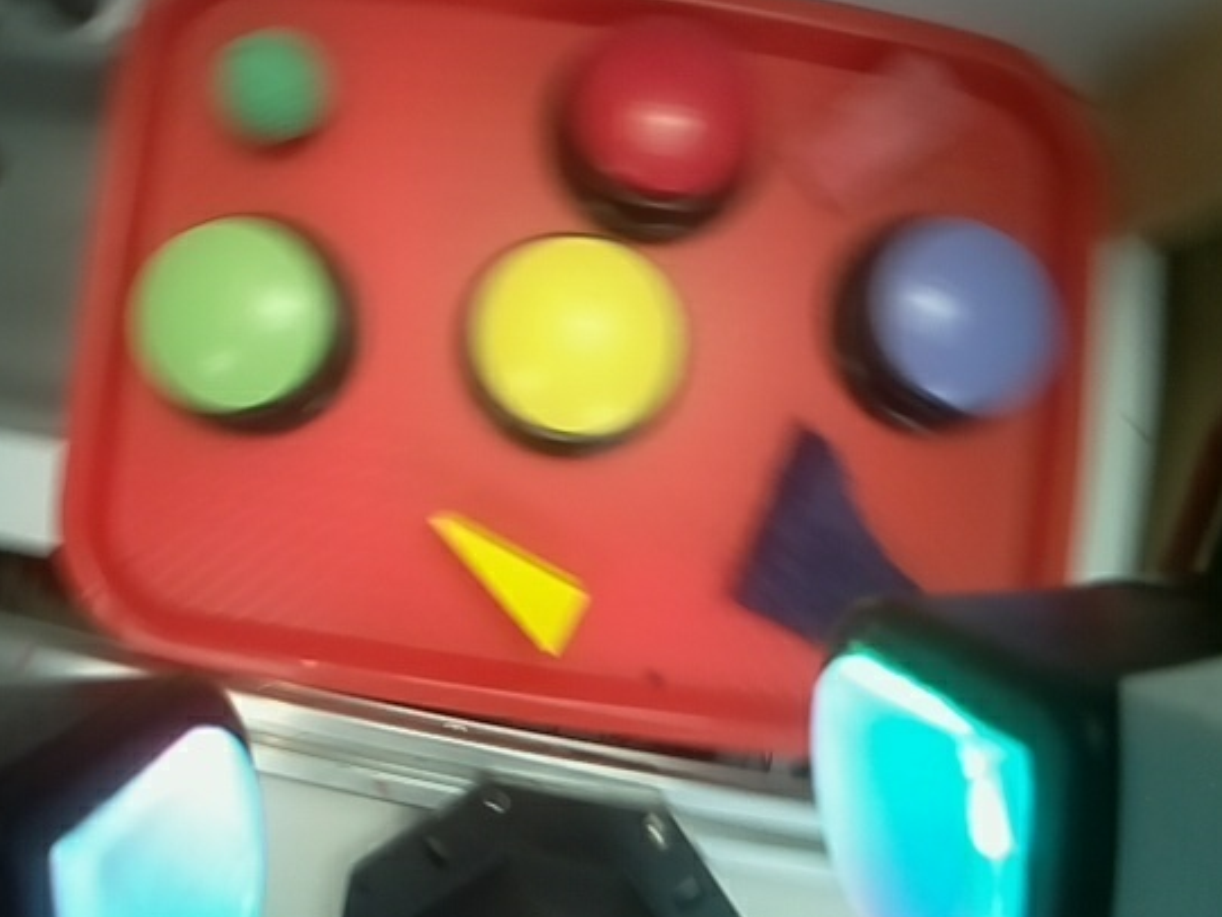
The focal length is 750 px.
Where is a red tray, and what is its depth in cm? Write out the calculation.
Location: (278, 556)
Endpoints: (88, 282), (1076, 411)
Apparent span = sqrt((1076 - 88)^2 + (411 - 282)^2) = 996 px
True span: about 39.6 cm
Depth = focal length * true span / apparent span = 750 * 39.6 / 996 = 29.8 cm
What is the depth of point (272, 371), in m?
0.263
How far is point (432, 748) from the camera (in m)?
0.274
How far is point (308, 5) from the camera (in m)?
0.301
